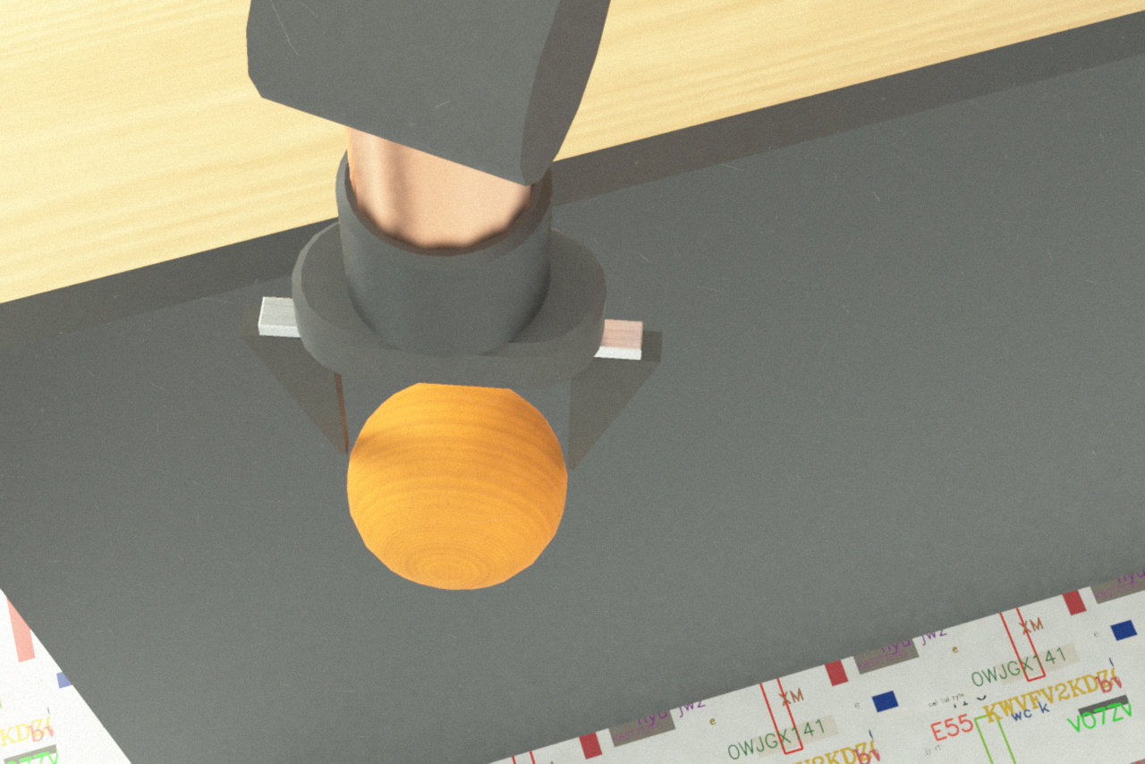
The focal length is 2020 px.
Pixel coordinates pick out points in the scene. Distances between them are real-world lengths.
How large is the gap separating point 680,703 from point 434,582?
0.800m

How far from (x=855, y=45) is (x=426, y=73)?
0.529 m

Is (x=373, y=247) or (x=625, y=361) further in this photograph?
(x=625, y=361)

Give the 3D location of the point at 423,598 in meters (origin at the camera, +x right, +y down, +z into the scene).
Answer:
(-0.084, 0.123, 1.146)

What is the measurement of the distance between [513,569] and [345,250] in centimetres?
16.9

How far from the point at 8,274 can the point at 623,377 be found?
392mm

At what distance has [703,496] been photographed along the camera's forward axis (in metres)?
1.133

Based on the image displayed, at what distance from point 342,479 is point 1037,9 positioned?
1.382 ft

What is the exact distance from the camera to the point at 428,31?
517mm

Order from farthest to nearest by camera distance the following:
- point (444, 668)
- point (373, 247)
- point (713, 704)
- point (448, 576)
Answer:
point (713, 704) → point (444, 668) → point (448, 576) → point (373, 247)

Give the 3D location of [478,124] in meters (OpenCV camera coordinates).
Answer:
(-0.025, -0.067, 0.526)

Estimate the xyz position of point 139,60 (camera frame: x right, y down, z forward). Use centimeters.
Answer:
(-21.5, -16.0, 100.6)

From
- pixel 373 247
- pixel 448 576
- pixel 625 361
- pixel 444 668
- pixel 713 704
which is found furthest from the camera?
pixel 713 704

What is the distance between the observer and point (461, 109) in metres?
0.525

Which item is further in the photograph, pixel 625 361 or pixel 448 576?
pixel 448 576

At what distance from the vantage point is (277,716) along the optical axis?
1256mm

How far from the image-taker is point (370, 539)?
2.422ft

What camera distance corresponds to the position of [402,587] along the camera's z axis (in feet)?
3.674

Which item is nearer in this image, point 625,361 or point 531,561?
point 625,361

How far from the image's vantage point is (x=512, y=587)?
117.3 cm

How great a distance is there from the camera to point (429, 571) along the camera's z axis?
2.409 feet

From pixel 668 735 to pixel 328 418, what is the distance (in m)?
0.846

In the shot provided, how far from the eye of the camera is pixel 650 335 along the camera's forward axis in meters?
0.683
